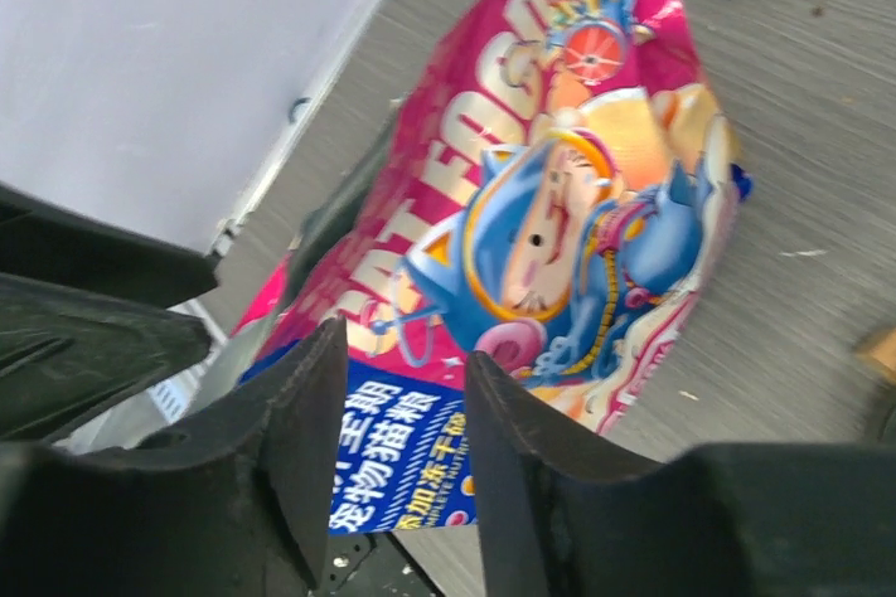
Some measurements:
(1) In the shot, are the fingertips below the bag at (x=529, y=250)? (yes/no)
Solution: yes
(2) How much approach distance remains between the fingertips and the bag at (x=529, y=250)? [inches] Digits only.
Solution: 2.9
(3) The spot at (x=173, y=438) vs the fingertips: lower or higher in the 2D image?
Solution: lower
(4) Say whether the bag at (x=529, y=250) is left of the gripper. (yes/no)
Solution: no
